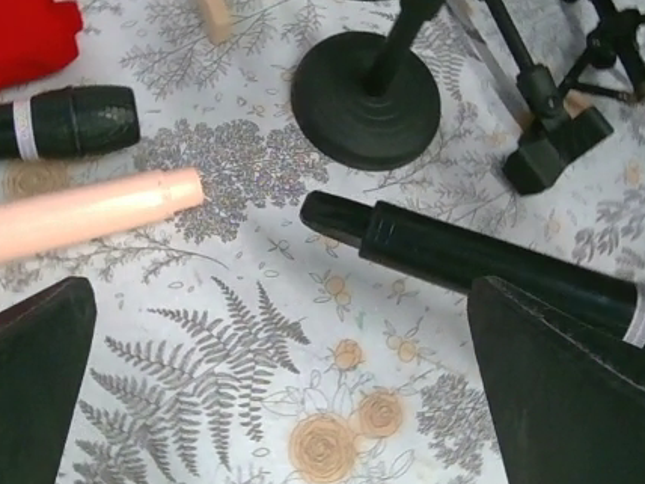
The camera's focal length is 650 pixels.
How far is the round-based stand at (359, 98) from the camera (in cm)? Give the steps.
Real size: about 10.6 cm
Endpoints: (300, 65), (431, 139)
Apparent size = sqrt((431 - 300)^2 + (139 - 65)^2) = 150 px
Depth = focal length * real size / apparent size = 650 * 10.6 / 150 = 45.9 cm
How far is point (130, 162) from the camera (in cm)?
41.7
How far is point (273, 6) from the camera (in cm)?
48.9
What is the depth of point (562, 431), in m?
0.10
